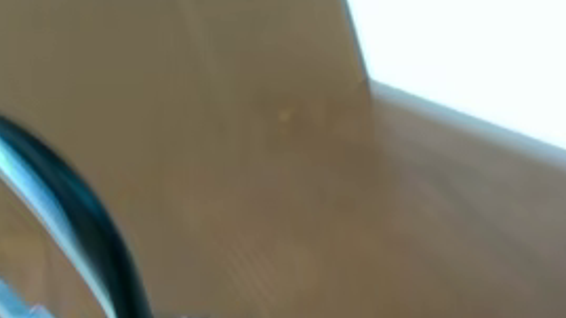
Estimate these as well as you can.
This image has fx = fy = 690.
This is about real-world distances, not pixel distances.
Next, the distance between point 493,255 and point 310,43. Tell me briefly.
~485 millimetres
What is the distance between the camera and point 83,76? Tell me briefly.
I'd say 914 millimetres.
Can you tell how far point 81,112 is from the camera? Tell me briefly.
Approximately 927 millimetres.
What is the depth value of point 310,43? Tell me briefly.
The camera is 1026 millimetres from point 310,43.
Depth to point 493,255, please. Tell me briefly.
Looks like 636 millimetres.
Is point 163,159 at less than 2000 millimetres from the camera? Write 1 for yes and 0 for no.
1
